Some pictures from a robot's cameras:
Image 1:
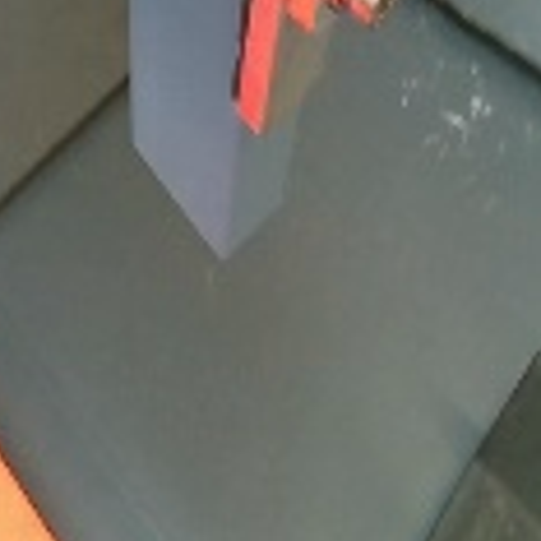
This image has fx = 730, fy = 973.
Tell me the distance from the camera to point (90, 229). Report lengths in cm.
~33.4 centimetres

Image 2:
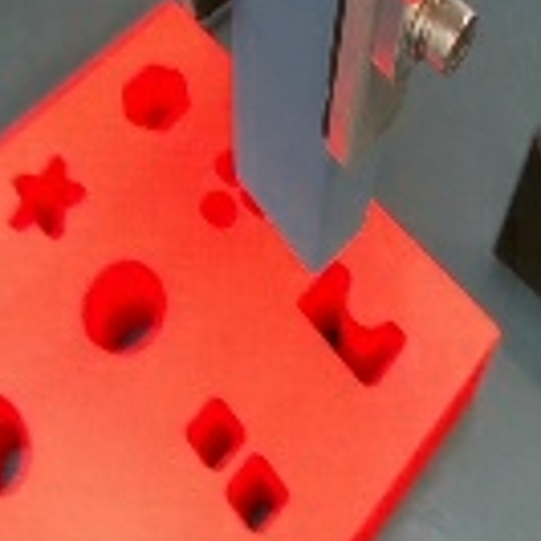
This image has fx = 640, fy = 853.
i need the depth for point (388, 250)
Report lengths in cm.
~29.6 centimetres

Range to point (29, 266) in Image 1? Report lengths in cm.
~32.4 centimetres

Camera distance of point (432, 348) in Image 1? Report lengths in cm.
~32.8 centimetres

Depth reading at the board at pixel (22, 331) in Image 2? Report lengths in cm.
~28.5 centimetres

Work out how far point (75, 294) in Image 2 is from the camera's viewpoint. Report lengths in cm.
~29.1 centimetres

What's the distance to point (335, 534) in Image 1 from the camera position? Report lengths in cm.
~29.6 centimetres

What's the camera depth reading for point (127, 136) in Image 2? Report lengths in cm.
~32.6 centimetres

